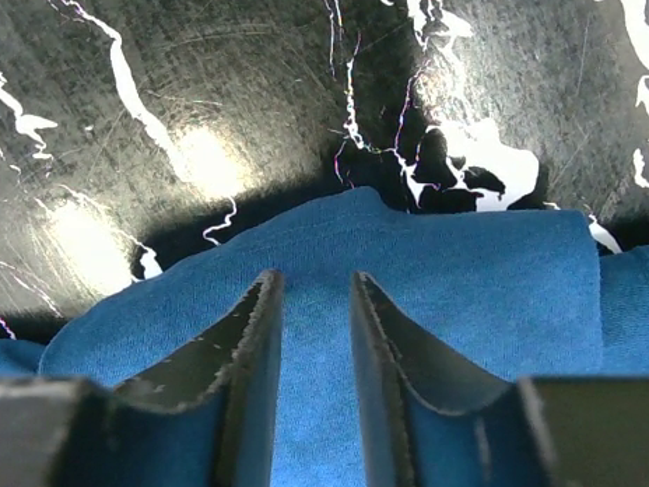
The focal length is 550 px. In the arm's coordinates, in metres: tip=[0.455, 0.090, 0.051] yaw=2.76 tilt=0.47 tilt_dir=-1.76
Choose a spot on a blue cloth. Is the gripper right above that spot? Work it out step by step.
Blue cloth: at (515, 288)
Spot straight below the gripper: (316, 269)
Offset right in the image ≈ 0.056 m
Offset up in the image ≈ -0.003 m
Image right, in the arm's axes = (cos(yaw), sin(yaw)) = (cos(2.76), sin(2.76)) = (-0.928, 0.372)
Image up, in the arm's axes = (-sin(yaw), cos(yaw)) = (-0.372, -0.928)
Move = offset right · image right + offset up · image up = 0.056 · (-0.928, 0.372) + (-0.003) · (-0.372, -0.928) = (-0.051, 0.024) m
Target = tip + move = (0.455, 0.090) + (-0.051, 0.024) = (0.404, 0.114) m
Length of the move = √((-0.051)² + 0.024²) = 0.056 m
Lined up (within 0.02 m)? 0.056 ≥ 0.02, so no
